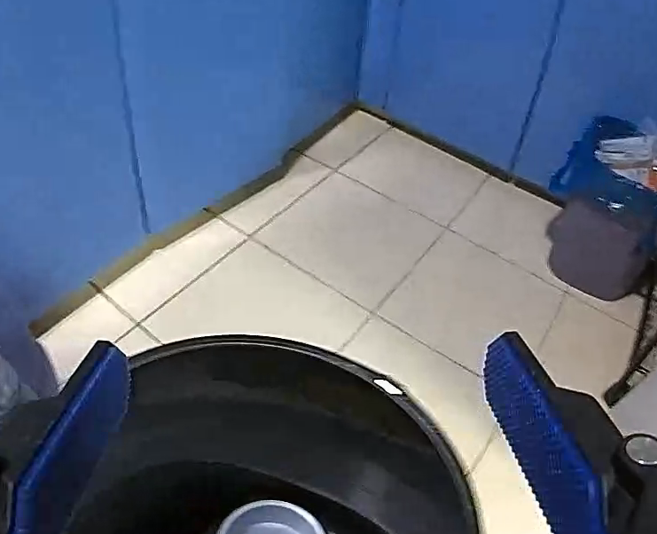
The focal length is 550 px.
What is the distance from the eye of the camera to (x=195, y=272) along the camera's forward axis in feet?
3.297

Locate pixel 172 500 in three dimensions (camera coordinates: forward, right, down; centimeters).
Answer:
(38.4, -11.7, 18.4)

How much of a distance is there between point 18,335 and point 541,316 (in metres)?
0.902

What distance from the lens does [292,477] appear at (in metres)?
0.397

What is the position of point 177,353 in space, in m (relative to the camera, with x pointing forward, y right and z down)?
(0.274, -0.077, 0.046)

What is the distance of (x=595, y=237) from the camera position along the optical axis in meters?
0.965

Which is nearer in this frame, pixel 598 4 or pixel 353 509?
pixel 353 509

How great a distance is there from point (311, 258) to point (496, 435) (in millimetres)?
483

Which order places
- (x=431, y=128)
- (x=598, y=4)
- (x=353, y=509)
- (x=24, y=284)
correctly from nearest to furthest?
(x=353, y=509), (x=24, y=284), (x=598, y=4), (x=431, y=128)

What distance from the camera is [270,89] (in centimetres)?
104.8

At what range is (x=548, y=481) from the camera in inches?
3.30

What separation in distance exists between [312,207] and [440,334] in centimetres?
39.9

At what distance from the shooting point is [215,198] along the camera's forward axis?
1082 millimetres

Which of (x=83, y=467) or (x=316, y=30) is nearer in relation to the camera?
(x=83, y=467)

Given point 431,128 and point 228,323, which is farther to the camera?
point 431,128

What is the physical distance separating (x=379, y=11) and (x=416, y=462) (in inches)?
46.00

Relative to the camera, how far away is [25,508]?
66mm

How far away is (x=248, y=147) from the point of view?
1089 millimetres

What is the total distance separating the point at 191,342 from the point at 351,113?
125.2cm

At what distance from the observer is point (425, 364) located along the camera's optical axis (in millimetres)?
917

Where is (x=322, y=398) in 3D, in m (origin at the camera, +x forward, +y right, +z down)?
(0.307, -0.003, 0.076)

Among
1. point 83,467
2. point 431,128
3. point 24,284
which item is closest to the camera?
point 83,467

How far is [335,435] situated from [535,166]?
41.31 inches
